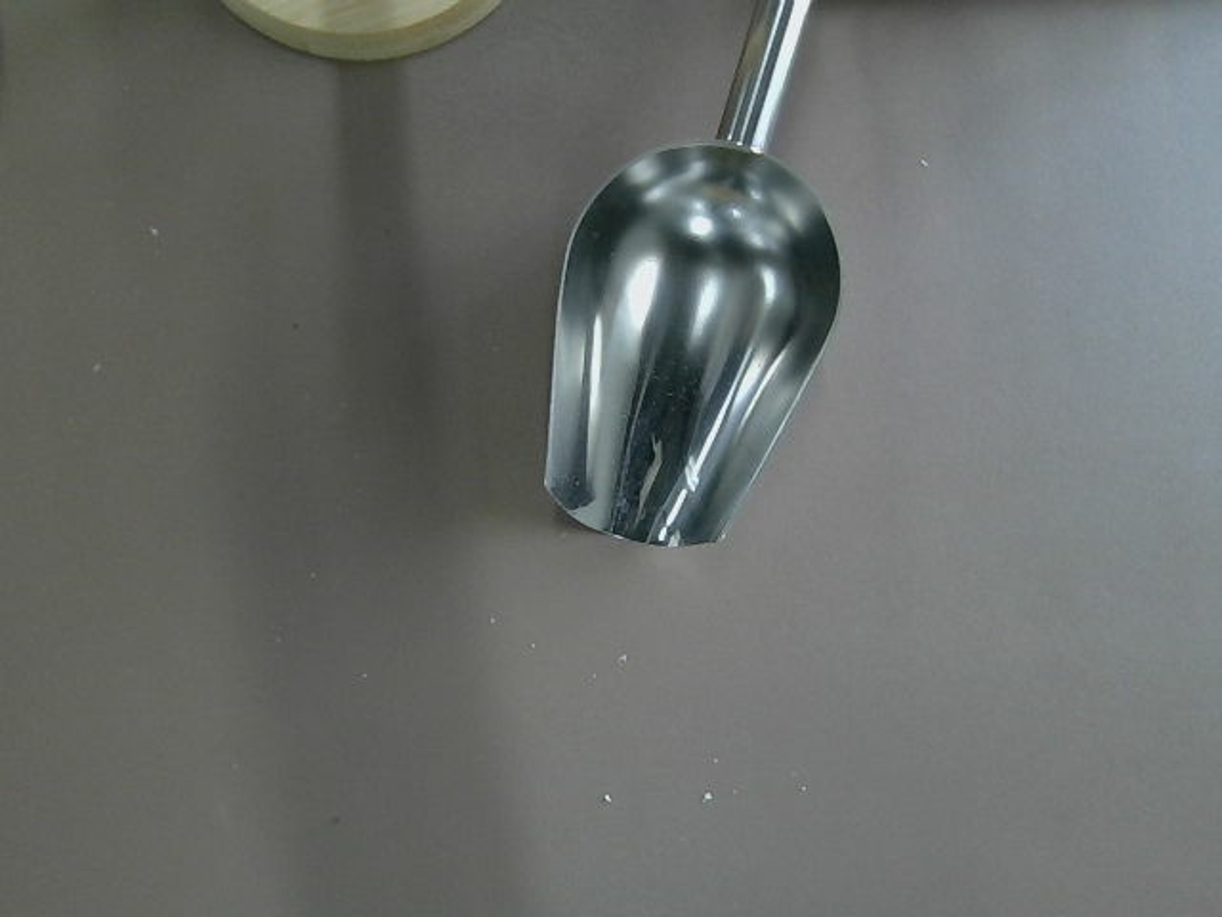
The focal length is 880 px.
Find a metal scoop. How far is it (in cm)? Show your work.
Pixel: (701, 268)
Edge pixels: (568, 254), (838, 284)
Apparent size = √((838 − 568)² + (284 − 254)²) = 272 px
True size ≈ 9.6 cm
Distance from the camera = focal length × true size ÷ apparent size = 880 × 9.6 ÷ 272 = 31.1 cm
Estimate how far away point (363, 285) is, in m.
0.34
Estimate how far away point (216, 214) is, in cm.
34.4
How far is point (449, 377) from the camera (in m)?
0.35
